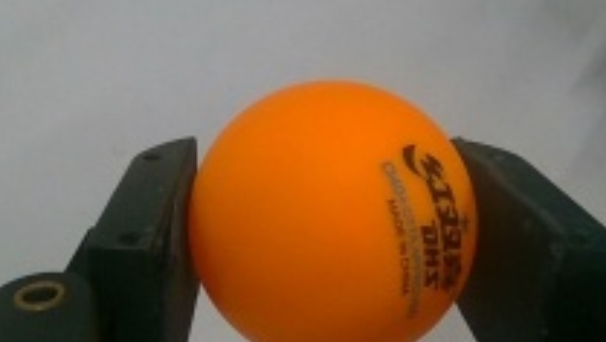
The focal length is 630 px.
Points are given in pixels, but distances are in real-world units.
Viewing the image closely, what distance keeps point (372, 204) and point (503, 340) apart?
2.6cm

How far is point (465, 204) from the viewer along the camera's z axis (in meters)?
0.089

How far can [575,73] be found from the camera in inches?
11.38

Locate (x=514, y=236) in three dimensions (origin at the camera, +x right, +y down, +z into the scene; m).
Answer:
(0.028, 0.009, 0.085)

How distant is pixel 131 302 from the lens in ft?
0.245

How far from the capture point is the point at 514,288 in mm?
84

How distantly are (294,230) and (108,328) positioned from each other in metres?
0.026

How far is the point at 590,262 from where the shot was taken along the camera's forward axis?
0.245ft

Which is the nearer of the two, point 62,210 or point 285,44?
point 62,210

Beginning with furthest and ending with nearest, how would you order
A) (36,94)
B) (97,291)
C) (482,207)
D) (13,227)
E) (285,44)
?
(285,44) > (36,94) > (13,227) > (482,207) > (97,291)

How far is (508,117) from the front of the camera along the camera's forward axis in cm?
26.6

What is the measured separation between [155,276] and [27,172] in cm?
14.6

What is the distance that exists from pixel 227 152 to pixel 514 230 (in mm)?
40

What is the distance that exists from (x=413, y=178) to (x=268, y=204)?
0.020m

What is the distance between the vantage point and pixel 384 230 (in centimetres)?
8.2

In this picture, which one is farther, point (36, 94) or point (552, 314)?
point (36, 94)

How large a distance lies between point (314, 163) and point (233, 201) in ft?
0.041

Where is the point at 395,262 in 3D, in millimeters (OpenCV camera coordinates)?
(12, 12, 83)

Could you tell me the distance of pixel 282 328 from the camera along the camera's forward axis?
0.086 metres

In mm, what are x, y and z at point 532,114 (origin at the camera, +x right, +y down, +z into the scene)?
(95, -23, 271)

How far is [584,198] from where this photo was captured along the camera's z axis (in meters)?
0.254

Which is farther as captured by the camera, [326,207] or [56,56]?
[56,56]

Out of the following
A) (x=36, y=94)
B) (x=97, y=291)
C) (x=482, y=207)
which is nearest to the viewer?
(x=97, y=291)
